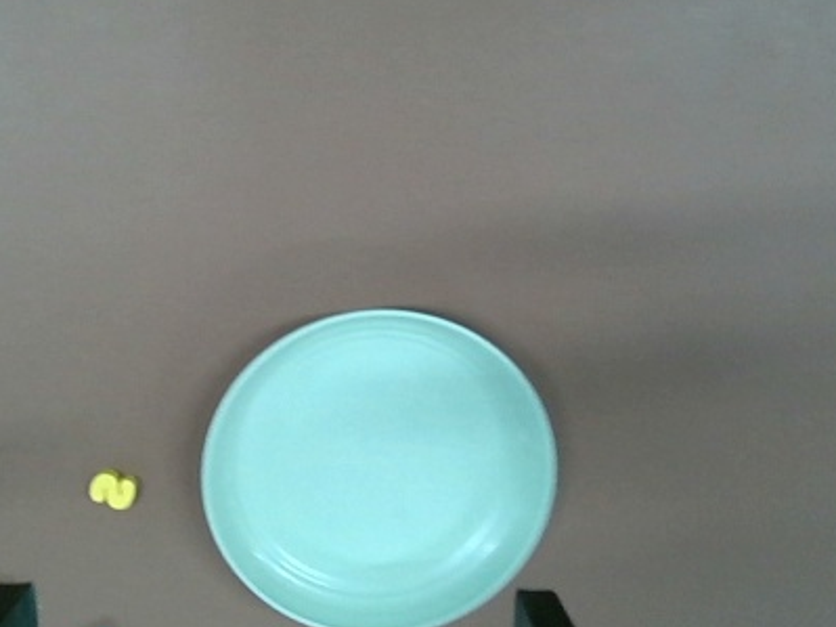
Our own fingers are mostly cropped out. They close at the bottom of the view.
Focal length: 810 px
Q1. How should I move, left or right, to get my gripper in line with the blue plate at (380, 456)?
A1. The blue plate at (380, 456)? right.

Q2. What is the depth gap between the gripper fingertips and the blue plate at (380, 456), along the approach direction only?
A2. Roughly 30.6 centimetres.

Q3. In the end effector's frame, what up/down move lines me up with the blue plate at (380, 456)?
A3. You'd move 6.1 centimetres down.

